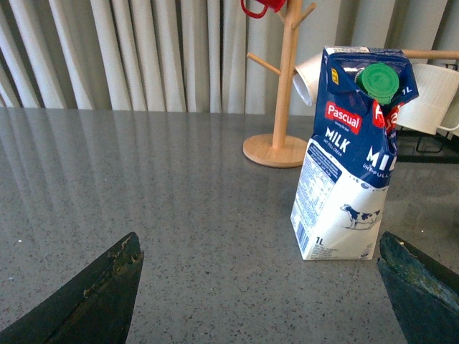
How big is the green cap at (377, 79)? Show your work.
Physical size ~ 3.0 cm
Edges: (365, 67), (393, 94)
Size in pixels = sqrt((393 - 365)**2 + (94 - 67)**2) = 39 px
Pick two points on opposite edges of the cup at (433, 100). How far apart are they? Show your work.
Physical size ~ 9.9 cm
Edges: (425, 133), (442, 67)
Size in pixels = sqrt((442 - 425)**2 + (133 - 67)**2) = 68 px
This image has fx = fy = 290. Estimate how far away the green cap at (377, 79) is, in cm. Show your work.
Depth = focal length * physical size / size in pixels = 290 * 3.0 / 39 = 22.3 cm
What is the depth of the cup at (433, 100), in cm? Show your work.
Depth = focal length * physical size / size in pixels = 290 * 9.9 / 68 = 42.2 cm
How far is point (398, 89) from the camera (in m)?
0.218
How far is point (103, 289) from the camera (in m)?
0.073
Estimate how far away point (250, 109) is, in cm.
72.6
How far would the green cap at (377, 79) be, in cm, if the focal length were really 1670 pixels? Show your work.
Depth = focal length * physical size / size in pixels = 1670 * 3.0 / 39 = 128.5 cm
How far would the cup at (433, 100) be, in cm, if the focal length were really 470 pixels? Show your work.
Depth = focal length * physical size / size in pixels = 470 * 9.9 / 68 = 68.4 cm
